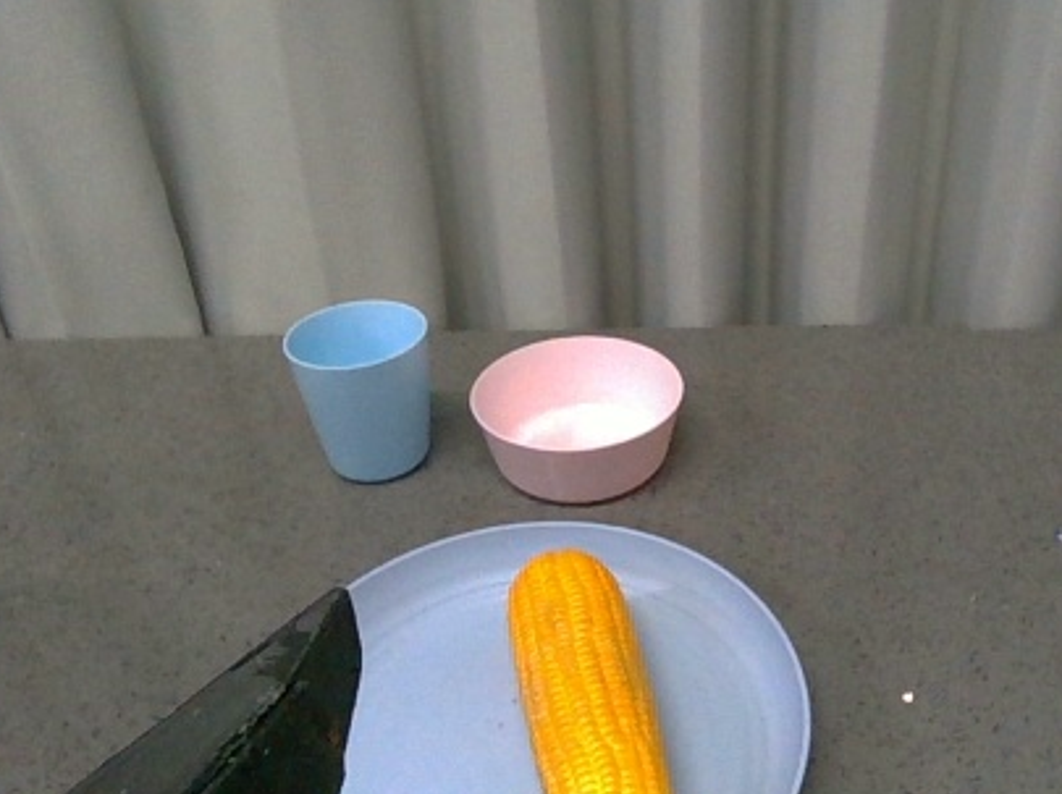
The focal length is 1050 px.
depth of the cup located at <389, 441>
575 mm from the camera.
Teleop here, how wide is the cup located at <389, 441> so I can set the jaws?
My estimate is 67 mm.
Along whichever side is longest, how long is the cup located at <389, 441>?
Maybe 104 mm.
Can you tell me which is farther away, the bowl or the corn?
Probably the bowl.
